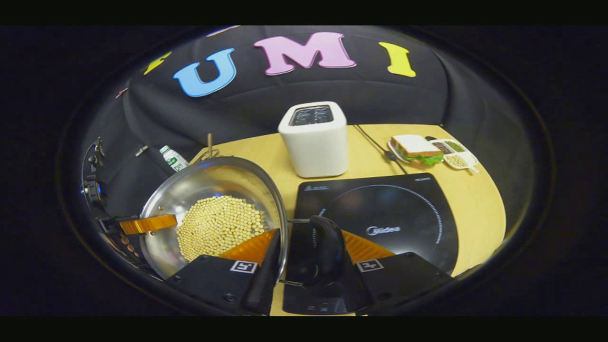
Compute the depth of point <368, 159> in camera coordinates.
Around 0.334 m.
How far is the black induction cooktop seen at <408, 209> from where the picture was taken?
Around 0.170 m.
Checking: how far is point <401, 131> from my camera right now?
Around 0.411 m.
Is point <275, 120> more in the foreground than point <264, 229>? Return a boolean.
False
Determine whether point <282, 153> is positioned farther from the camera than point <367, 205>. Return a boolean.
True
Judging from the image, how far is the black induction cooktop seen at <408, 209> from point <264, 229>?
Around 0.216 m.
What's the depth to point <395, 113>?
Around 0.479 m.
